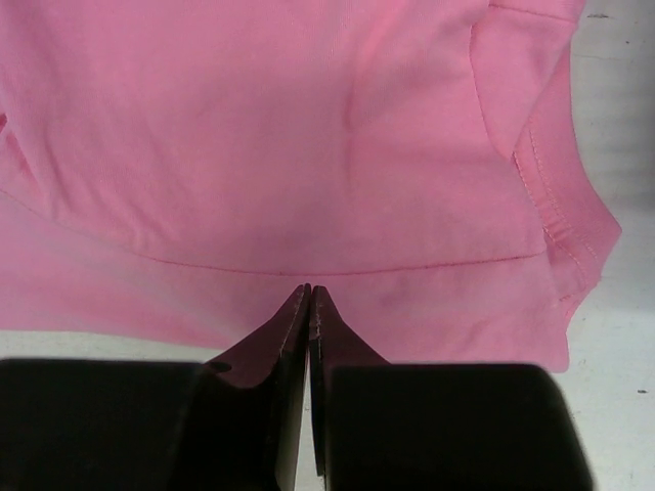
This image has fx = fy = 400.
I want the depth gap: how far behind the point at pixel 558,215 is the point at 625,445, in inches? Leave out the unit. 1.5
The point at 438,253 — depth, in inches? Leave out the unit. 6.8
distance from camera to the point at pixel 308,274, in inches? Leave out the unit. 7.2
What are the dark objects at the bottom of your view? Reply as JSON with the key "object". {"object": "gripper fingers"}
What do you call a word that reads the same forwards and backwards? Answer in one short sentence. A word that reads the same both ways is called a palindrome.
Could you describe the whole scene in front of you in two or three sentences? A piece of pink fabric with visible stitched seams is spread over a pale surface that has a few small dark marks. Two dark gripper fingers reach in from the bottom, with their pointed tips close together over the fabric.
Depth to the point at 535,157, please. In inches, please. Leave out the unit. 6.4
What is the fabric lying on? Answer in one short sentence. The fabric is lying on a pale, whitish surface.
